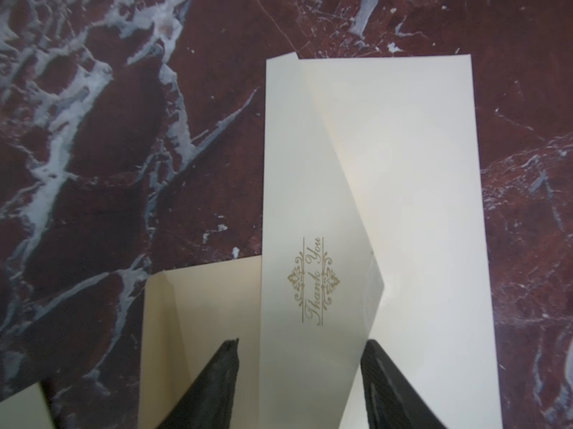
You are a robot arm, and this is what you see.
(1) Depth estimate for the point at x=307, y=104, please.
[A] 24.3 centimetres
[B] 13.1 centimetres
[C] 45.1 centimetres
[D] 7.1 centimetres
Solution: [B] 13.1 centimetres
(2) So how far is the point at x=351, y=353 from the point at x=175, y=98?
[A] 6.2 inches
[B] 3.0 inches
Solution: [A] 6.2 inches
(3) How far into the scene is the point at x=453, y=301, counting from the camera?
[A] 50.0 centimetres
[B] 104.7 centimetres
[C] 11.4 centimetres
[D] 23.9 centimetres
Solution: [C] 11.4 centimetres
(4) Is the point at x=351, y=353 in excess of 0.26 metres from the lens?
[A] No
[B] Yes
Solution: [A] No
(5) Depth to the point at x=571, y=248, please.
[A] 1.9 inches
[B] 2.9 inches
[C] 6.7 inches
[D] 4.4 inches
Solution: [D] 4.4 inches
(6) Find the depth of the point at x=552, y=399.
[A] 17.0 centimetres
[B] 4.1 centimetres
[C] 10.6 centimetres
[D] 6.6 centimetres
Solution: [C] 10.6 centimetres
